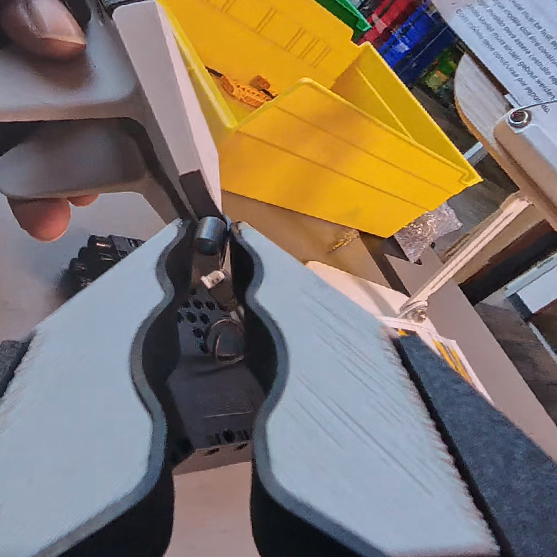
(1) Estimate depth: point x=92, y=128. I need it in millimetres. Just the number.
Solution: 184
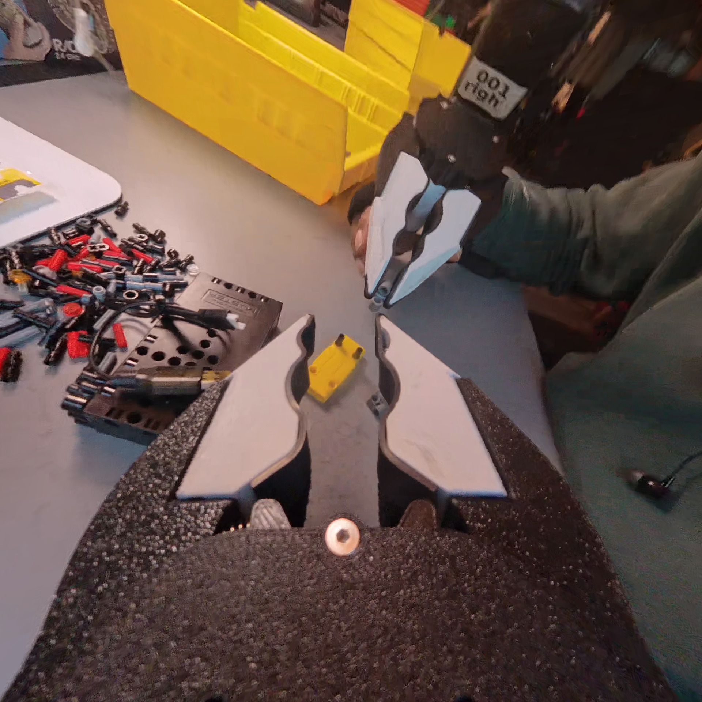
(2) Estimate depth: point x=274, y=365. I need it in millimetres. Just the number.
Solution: 100
